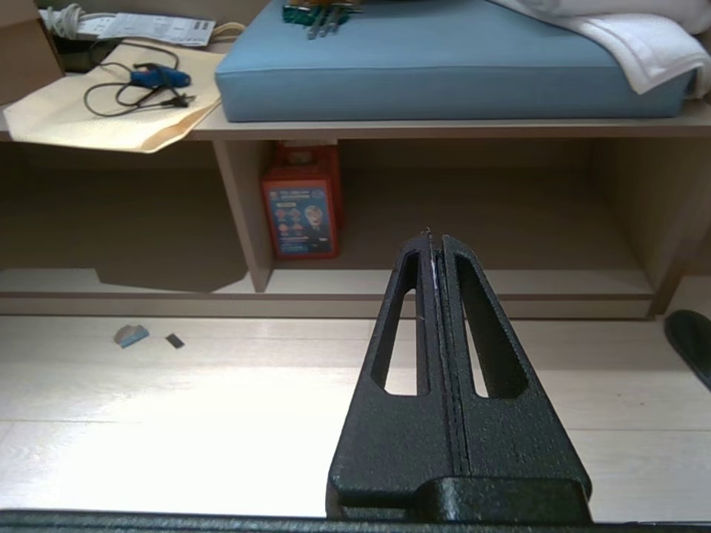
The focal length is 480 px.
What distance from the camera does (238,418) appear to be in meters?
0.86

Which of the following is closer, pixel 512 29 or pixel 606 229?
pixel 512 29

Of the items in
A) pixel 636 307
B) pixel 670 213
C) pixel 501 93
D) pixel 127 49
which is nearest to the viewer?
pixel 501 93

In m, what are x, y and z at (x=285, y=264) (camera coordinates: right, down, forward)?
(-0.147, -0.005, 1.052)

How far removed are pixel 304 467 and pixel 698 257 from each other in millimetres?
994

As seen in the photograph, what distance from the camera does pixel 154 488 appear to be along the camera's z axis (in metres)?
0.78

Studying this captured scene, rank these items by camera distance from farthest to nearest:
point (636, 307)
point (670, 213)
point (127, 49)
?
point (127, 49) → point (636, 307) → point (670, 213)

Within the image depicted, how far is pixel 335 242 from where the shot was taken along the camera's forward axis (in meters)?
1.03

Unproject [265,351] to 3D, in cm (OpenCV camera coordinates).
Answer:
(-17.6, 16.8, 97.3)

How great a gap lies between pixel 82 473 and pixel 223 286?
399mm

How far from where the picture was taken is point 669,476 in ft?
2.33

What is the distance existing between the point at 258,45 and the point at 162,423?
65.9 centimetres

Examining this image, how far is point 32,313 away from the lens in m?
1.09

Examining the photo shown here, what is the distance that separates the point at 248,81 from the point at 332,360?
516 mm

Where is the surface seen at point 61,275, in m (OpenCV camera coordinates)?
(-0.629, 0.020, 1.082)

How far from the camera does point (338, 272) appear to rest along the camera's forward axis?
102.3cm

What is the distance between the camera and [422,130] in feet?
2.42

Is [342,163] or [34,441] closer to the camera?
[34,441]

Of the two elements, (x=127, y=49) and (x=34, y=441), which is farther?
(x=127, y=49)

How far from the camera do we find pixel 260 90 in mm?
743

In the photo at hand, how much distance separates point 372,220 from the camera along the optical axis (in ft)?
3.77

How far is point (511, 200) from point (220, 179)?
0.76 m

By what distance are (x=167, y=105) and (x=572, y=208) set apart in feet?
2.94
